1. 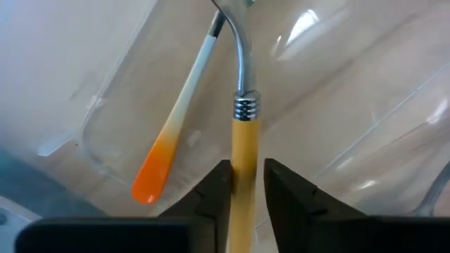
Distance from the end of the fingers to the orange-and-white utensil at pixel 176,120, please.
Approximately 4.2 cm.

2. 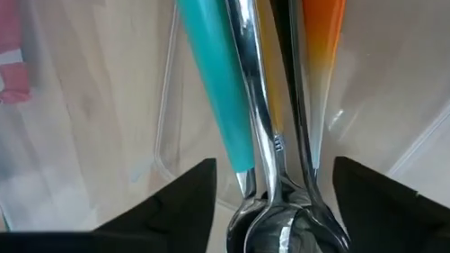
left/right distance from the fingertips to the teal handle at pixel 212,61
Best guess: 2.1 cm left.

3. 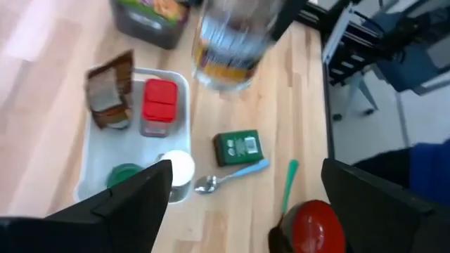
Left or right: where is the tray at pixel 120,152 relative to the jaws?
For the tray at pixel 120,152, it's left.

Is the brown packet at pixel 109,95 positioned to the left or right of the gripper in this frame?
Left, I think.

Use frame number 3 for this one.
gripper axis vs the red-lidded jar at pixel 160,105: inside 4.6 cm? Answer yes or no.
no

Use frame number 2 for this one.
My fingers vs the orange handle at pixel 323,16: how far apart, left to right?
Around 1.4 cm right.

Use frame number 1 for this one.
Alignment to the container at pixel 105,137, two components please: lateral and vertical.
7.5 cm left and 1.0 cm up, then it's aligned.

